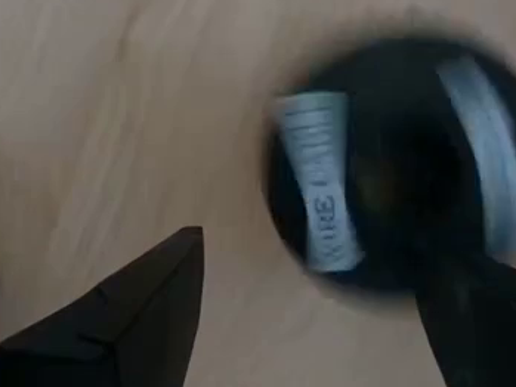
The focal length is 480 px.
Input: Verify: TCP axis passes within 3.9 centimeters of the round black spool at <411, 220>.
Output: Yes
